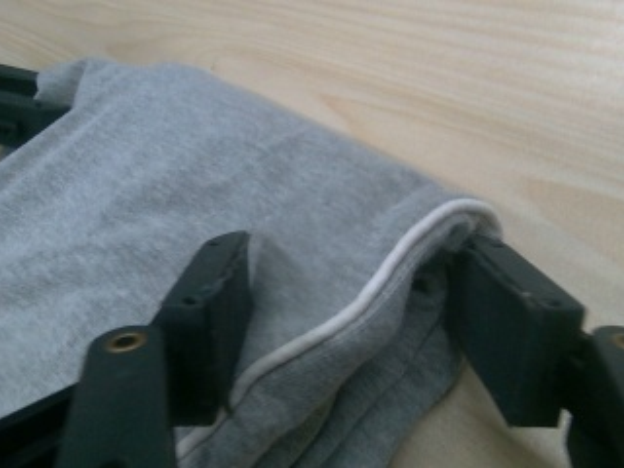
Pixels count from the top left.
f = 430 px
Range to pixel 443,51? 18.1 cm
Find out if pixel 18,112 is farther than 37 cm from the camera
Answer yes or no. No
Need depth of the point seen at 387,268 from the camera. 9.2 cm
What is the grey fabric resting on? The grey fabric is resting on a light, wood-grained surface.
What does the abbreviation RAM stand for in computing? Random access memory
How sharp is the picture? The picture is rather soft and slightly blurry, without crisp fine detail.
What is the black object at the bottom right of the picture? A gripper finger
